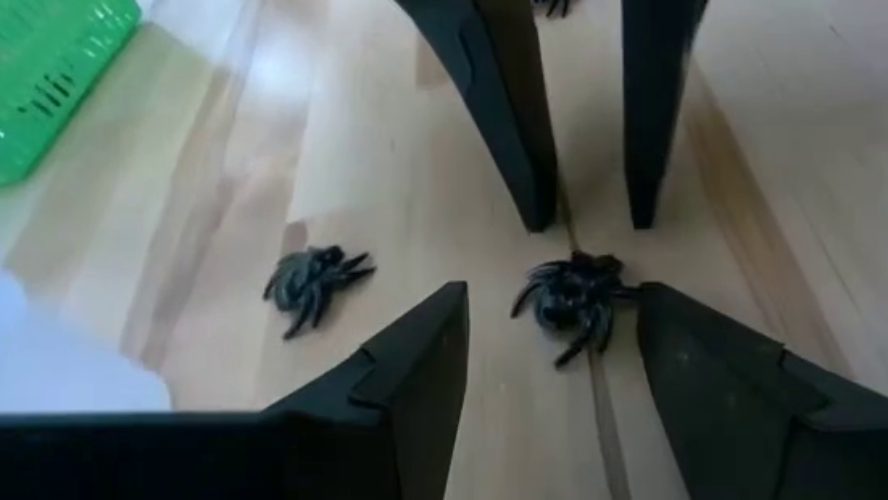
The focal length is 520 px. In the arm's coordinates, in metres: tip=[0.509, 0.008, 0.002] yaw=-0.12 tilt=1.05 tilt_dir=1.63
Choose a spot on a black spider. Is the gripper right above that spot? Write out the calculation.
Black spider: at (572, 295)
Going straight down, the gripper lands at: (563, 317)
Error right in the image: about 0.002 m
Error up in the image: about 0.004 m
Image right, in the arm's axes = (cos(yaw), sin(yaw)) = (cos(-0.12), sin(-0.12)) = (0.993, -0.120)
Image up, in the arm's axes = (-sin(yaw), cos(yaw)) = (0.120, 0.993)
Move = error right * image right + error up * image up = 0.002 * (0.993, -0.120) + 0.004 * (0.120, 0.993) = (0.002, 0.004) m
Target = tip + move = (0.509, 0.008) + (0.002, 0.004) = (0.511, 0.012) m
Distance to move = sqrt(0.002^2 + 0.004^2) = 0.004 m
Lined up (within 0.02 m)? 0.004 < 0.02, so yes
